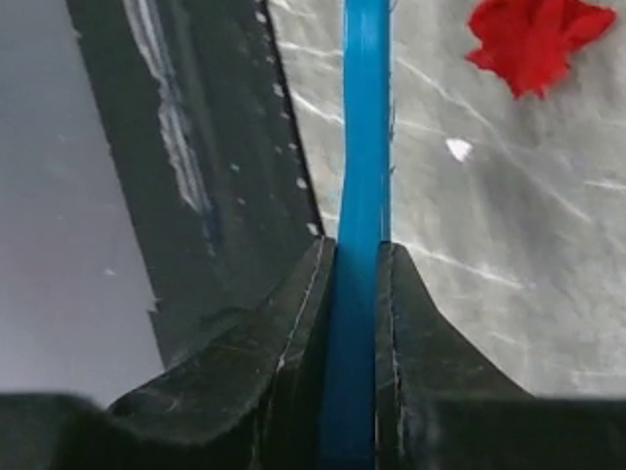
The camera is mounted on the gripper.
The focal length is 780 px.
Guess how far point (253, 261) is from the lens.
About 36.8 cm

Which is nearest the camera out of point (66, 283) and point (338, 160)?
Point (338, 160)

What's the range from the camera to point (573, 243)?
About 27.5 cm

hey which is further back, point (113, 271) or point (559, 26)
Point (113, 271)

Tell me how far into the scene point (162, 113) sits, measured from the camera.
About 36.9 cm

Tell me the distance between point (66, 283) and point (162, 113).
About 14.4 cm

